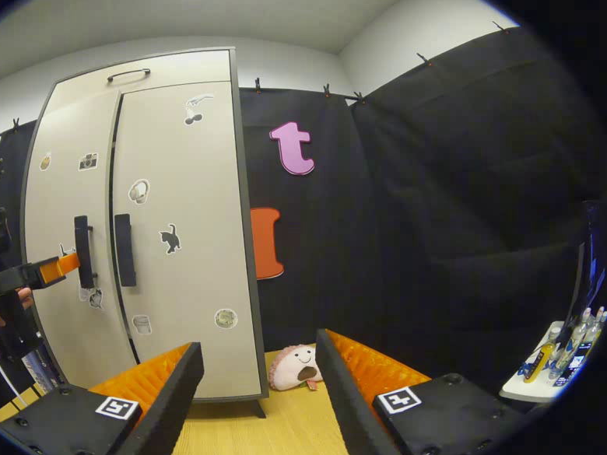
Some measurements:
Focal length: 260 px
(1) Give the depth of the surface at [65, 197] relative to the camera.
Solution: Somewhere near 0.356 m.
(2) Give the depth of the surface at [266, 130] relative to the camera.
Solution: Somewhere near 1.128 m.
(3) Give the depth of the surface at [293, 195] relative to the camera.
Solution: Somewhere near 1.159 m.
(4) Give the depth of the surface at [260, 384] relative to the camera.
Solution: Somewhere near 0.483 m.
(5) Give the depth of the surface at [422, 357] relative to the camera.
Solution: Somewhere near 0.947 m.
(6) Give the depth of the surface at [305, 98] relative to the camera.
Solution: Somewhere near 1.197 m.
